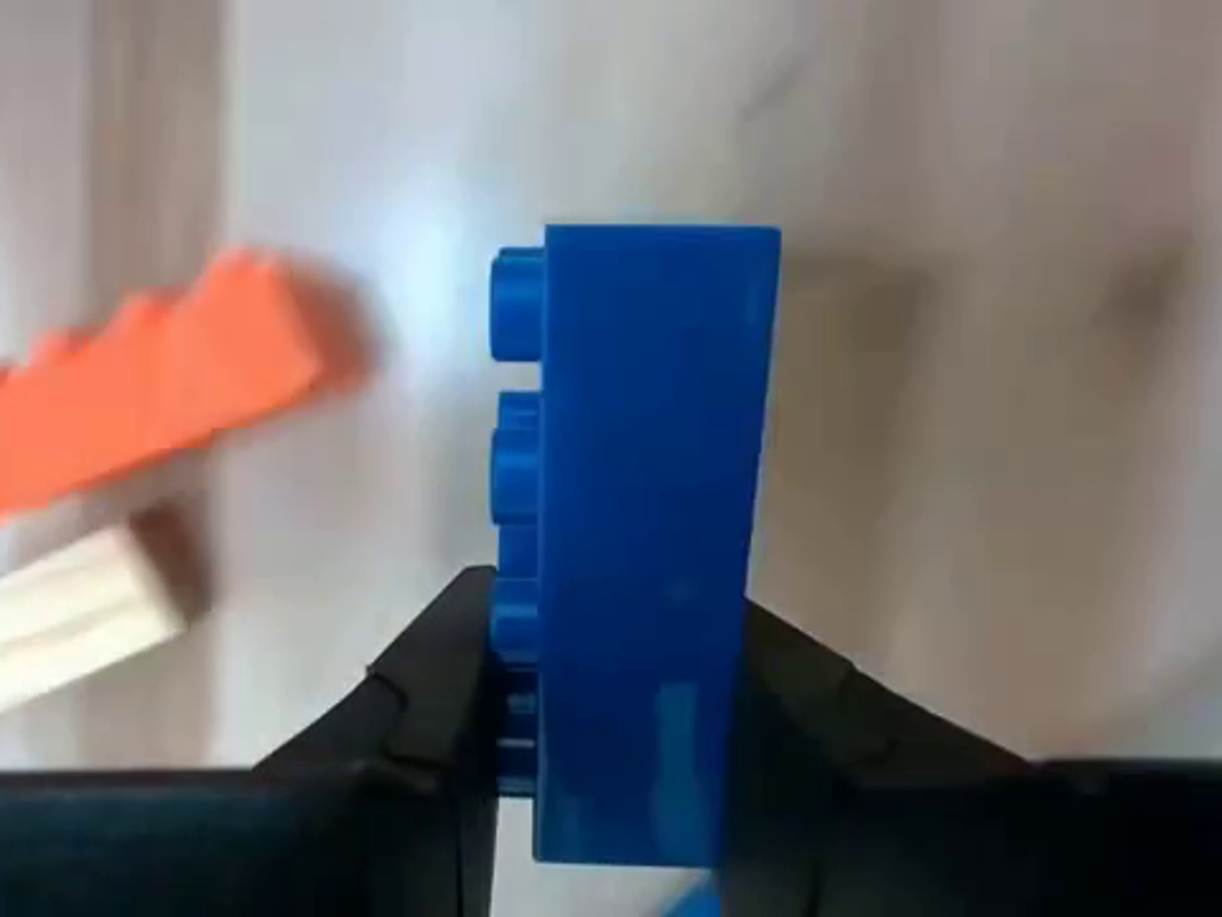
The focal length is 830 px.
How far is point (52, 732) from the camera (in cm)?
18.0
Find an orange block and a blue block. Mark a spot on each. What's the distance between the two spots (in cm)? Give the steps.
Orange block: pixel (204, 357), depth ≈ 13.2 cm
Blue block: pixel (635, 304), depth ≈ 6.8 cm
Offset across the image ≈ 5.9 cm
Depth offset = 13.2 - 6.8 = 6.4 cm
Distance = √(offset across the image² + depth offset²) = √(5.9² + 6.4²) = 8.7 cm
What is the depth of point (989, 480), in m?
0.16
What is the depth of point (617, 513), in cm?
7.2
